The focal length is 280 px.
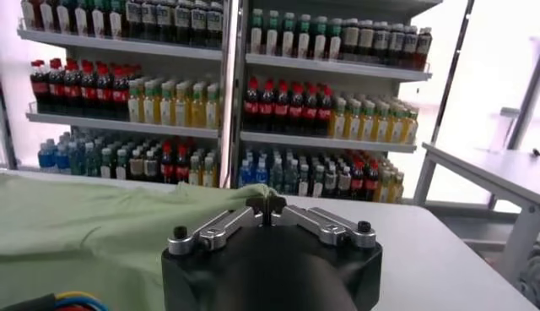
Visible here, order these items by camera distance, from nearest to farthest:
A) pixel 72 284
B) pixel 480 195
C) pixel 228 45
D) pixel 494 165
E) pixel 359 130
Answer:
pixel 72 284 < pixel 494 165 < pixel 228 45 < pixel 359 130 < pixel 480 195

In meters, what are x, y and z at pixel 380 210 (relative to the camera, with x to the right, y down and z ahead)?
(0.218, 0.103, 0.564)

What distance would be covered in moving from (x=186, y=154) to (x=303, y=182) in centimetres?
60.5

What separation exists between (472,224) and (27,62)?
3458mm

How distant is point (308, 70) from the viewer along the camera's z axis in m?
1.575

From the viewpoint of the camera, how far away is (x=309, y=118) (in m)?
1.363

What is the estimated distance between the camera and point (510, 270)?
0.781 m

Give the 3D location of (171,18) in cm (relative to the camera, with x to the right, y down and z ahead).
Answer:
(-45.8, -63.2, 125.3)

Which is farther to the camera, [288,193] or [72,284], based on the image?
[288,193]

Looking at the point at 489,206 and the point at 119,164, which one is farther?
the point at 489,206

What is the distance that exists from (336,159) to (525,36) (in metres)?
1.549

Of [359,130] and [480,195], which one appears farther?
[480,195]

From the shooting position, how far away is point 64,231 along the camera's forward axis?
0.387 meters

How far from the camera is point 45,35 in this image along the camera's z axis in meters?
1.209

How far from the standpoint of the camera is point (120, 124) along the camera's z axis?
1299 mm

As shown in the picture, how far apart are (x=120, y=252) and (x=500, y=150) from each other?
1438 millimetres

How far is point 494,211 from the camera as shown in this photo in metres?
2.229

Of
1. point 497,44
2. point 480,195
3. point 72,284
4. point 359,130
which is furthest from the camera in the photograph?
point 480,195

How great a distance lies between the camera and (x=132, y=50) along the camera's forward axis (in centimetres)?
123.8

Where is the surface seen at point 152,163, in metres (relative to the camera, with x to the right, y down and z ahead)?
(-0.594, 0.024, 1.370)

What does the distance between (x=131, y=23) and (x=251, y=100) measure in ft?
2.082

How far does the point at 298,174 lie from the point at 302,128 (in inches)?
9.32

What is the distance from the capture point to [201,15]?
125.0 cm
